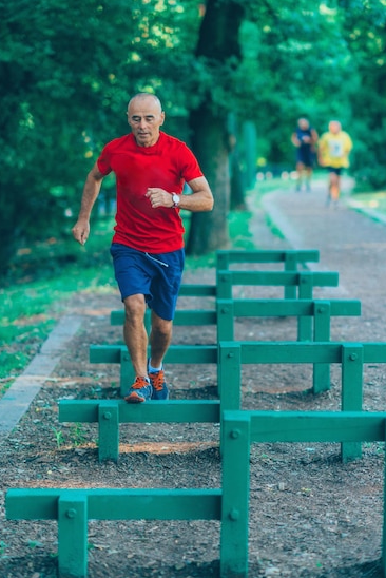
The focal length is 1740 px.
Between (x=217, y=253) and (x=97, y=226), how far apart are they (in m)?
20.0

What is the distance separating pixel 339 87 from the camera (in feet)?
99.5

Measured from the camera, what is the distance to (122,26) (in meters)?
19.1

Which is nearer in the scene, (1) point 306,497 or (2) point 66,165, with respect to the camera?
(1) point 306,497

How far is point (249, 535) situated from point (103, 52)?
12.5 metres

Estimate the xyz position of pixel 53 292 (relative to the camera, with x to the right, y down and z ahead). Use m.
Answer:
(-1.60, 0.04, 20.00)

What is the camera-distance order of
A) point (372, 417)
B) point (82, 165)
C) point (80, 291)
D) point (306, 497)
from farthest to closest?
point (82, 165) > point (80, 291) > point (306, 497) > point (372, 417)

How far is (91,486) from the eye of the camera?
858 centimetres

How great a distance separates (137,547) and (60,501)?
808 mm

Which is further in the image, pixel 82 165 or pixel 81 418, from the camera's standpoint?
pixel 82 165

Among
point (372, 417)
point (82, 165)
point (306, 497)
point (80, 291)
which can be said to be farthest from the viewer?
point (82, 165)

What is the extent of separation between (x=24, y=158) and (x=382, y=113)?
2734 centimetres

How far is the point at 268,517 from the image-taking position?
801cm

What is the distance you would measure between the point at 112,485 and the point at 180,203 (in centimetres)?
154

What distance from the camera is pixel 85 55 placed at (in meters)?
19.5

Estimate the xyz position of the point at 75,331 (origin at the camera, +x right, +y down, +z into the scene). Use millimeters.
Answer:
(-1050, 381, 15581)

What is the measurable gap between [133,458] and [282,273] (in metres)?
4.24

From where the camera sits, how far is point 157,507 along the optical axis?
6.94 meters

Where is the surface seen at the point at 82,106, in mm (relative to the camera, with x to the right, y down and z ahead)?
(-1388, -2305, 21961)

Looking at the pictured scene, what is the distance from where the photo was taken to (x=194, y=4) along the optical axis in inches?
893

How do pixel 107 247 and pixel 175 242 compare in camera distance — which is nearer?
pixel 175 242

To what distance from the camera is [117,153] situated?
9516mm

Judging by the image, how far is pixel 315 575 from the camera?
272 inches
